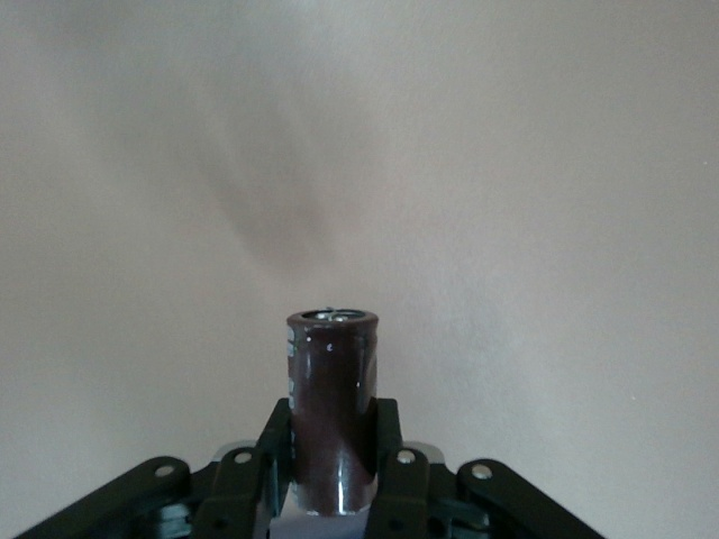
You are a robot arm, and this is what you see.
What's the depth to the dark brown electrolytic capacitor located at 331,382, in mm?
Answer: 125 mm
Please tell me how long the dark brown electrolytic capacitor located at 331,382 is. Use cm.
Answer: 6.3 cm
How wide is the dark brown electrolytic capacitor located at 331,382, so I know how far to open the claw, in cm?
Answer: 2.6 cm
